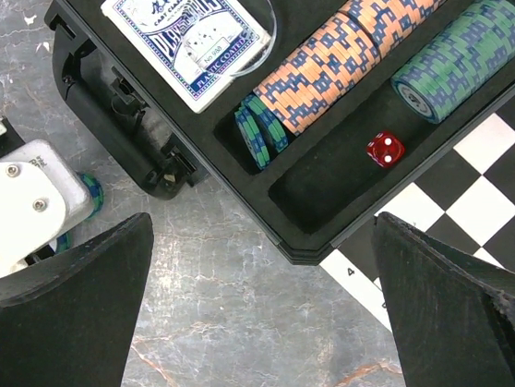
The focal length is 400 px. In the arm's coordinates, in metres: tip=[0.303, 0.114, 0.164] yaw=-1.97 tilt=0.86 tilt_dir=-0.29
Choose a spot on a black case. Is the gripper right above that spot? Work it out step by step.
Black case: at (323, 187)
Where the gripper would land: (284, 194)
Offset right in the image ~ 0.025 m
Offset up in the image ~ 0.004 m
Image right, in the arm's axes = (cos(yaw), sin(yaw)) = (cos(-1.97), sin(-1.97)) = (-0.389, -0.921)
Image up, in the arm's axes = (-sin(yaw), cos(yaw)) = (0.921, -0.389)
Move = offset right * image right + offset up * image up = 0.025 * (-0.389, -0.921) + 0.004 * (0.921, -0.389) = (-0.006, -0.025) m
Target = tip + move = (0.303, 0.114) + (-0.006, -0.025) = (0.297, 0.089) m
Length of the move = sqrt((-0.006)**2 + (-0.025)**2) = 0.026 m
Lined up (within 0.02 m)? 0.026 >= 0.02, so no
